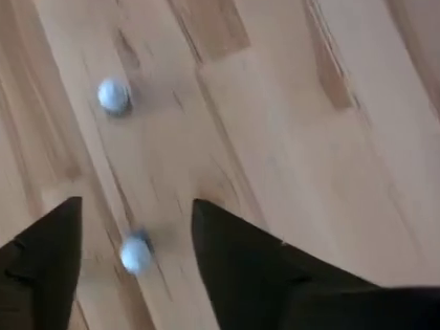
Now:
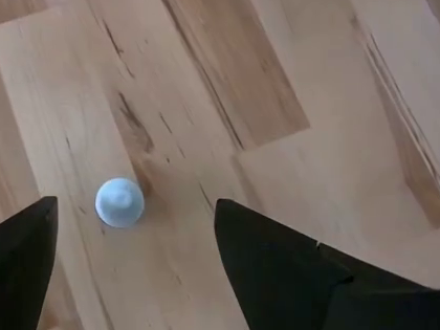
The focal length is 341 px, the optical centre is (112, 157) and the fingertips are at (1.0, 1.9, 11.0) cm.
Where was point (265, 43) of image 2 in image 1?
out of view
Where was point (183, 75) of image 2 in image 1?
[162, 15]
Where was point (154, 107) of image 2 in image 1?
[142, 39]
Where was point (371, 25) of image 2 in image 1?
out of view
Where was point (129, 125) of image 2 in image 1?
[125, 52]
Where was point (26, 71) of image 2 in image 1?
[58, 21]
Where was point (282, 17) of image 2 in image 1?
out of view
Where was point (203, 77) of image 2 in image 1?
[176, 15]
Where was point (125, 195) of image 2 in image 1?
[122, 97]
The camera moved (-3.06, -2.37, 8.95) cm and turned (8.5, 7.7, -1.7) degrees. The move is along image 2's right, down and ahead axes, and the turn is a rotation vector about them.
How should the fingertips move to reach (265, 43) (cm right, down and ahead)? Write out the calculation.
In image 1: out of view, so can't triangulate
Depth by eye ≈ 17.0 cm
Right of the camera = (x - centre x) · depth / focal length = (265 - 112) · 17.0 / 341 = 7.6 cm
Down from the camera = (y - centre y) · depth / focal length = (43 - 157) · 17.0 / 341 = -5.7 cm
Offset = (right, down, depth) - fingertips = (7.6, -5.7, 17.0) - (1.0, 1.9, 11.0) = (6.6, -7.6, 6.0) cm
Between the fingers? no
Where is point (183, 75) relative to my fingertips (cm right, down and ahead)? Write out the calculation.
In image 1: (162, 15)
Lens distortion: small
With the camera's turn undone = (162, 15) rotated by (-8.5, -7.7, 1.7) degrees = (118, 73)
Shift in x = 118 - 183 = -65 px
Pixels from centre = 118 - 112 = 6 px
Depth = (focal length · move right - pixels from centre · move ahead) / shift = (341 · (-3.06) - 6 · 8.95) / (-65) = (-1043.46 - 53.7) / (-65) = -1097.16 / (-65) = 16.9 cm
Right of the camera = (x - centre x) · depth / focal length = (183 - 112) · 16.9 / 341 = 3.5 cm
Down from the camera = (y - centre y) · depth / focal length = (75 - 157) · 16.9 / 341 = -4.1 cm
Offset = (right, down, depth) - fingertips = (3.5, -4.1, 16.9) - (1.0, 1.9, 11.0) = (2.5, -6.0, 5.9) cm
Between the fingers? no
